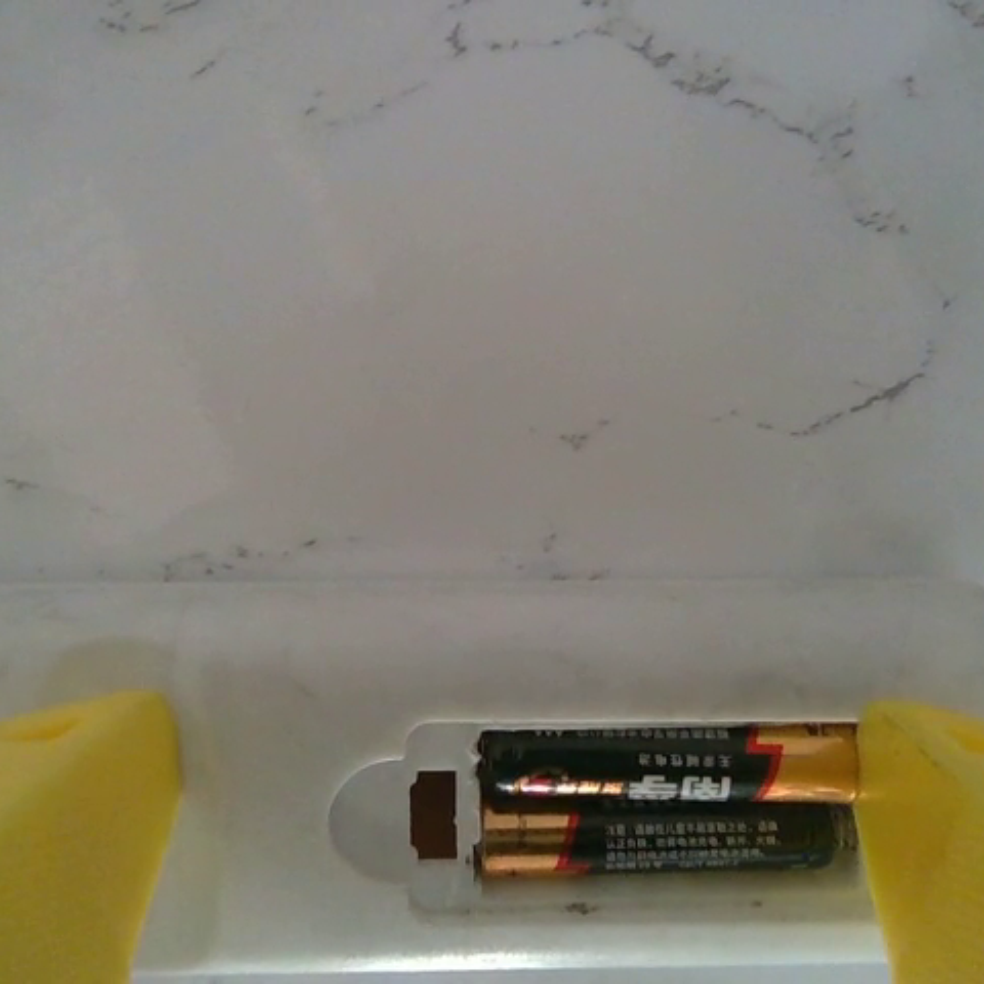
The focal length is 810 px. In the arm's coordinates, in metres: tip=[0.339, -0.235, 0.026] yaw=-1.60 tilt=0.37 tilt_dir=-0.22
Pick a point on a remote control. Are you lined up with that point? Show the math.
Remote control: at (263, 665)
Spot straight below the gripper: (511, 738)
Offset right in the image ≈ -0.028 m
Offset up in the image ≈ 0.010 m
Image right, in the arm's axes = (cos(yaw), sin(yaw)) = (cos(-1.60), sin(-1.60)) = (-0.029, -1.000)
Image up, in the arm's axes = (-sin(yaw), cos(yaw)) = (1.000, -0.029)
Move = offset right * image right + offset up * image up = -0.028 * (-0.029, -1.000) + 0.010 * (1.000, -0.029) = (0.011, 0.028) m
Target = tip + move = (0.339, -0.235) + (0.011, 0.028) = (0.350, -0.207) m
Length of the move = sqrt(0.011^2 + 0.028^2) = 0.030 m
Lined up (within 0.02 m)? 0.030 >= 0.02, so no
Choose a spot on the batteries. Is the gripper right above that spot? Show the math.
Batteries: at (671, 788)
Spot straight below the gripper: (511, 738)
Offset right in the image ≈ 0.018 m
Offset up in the image ≈ -0.005 m
Image right, in the arm's axes = (cos(yaw), sin(yaw)) = (cos(-1.60), sin(-1.60)) = (-0.029, -1.000)
Image up, in the arm's axes = (-sin(yaw), cos(yaw)) = (1.000, -0.029)
Move = offset right * image right + offset up * image up = 0.018 * (-0.029, -1.000) + (-0.005) * (1.000, -0.029) = (-0.006, -0.018) m
Target = tip + move = (0.339, -0.235) + (-0.006, -0.018) = (0.333, -0.253) m
Length of the move = sqrt((-0.006)^2 + (-0.018)^2) = 0.019 m
Lined up (within 0.02 m)? 0.019 < 0.02, so yes
